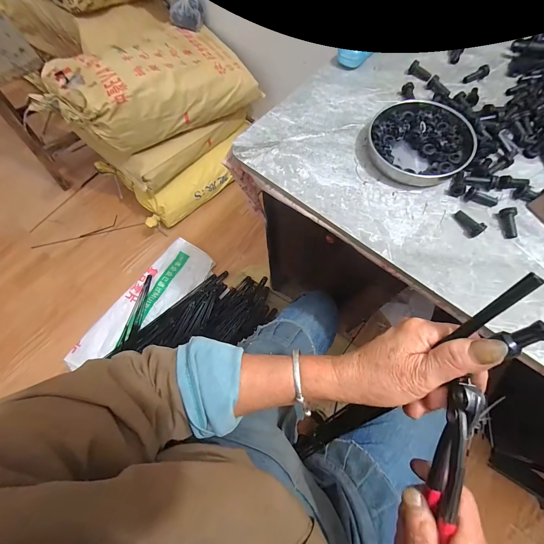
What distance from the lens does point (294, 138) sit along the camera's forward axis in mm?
437

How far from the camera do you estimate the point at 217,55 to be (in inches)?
42.18

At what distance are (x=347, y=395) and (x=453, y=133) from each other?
401 mm

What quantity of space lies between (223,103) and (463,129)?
95.1 centimetres

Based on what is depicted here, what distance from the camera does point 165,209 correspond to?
47.14 inches

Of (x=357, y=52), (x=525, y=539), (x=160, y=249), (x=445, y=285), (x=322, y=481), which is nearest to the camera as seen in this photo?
(x=445, y=285)

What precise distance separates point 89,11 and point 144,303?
114.1cm

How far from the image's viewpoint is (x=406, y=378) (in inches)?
8.51

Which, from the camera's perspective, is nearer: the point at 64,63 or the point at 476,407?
the point at 476,407

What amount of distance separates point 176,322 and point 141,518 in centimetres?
94.2

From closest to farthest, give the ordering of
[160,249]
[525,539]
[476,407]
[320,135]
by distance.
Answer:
[476,407], [320,135], [525,539], [160,249]

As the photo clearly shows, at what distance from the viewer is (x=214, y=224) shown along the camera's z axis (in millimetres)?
1368

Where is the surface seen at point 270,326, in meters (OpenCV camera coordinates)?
(-0.003, 0.108, 0.560)

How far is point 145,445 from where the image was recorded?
203 millimetres

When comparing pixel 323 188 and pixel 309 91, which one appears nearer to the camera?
pixel 323 188

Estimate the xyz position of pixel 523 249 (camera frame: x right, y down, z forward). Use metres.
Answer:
(0.317, -0.029, 0.355)

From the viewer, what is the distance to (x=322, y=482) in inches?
15.28

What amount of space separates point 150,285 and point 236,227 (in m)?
0.443

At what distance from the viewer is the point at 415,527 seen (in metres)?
0.219

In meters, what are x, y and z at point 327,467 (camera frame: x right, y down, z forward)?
(0.086, 0.304, 0.437)

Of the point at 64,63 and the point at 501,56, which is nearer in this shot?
the point at 501,56

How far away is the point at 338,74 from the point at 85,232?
1312 millimetres

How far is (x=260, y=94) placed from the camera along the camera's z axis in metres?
1.165
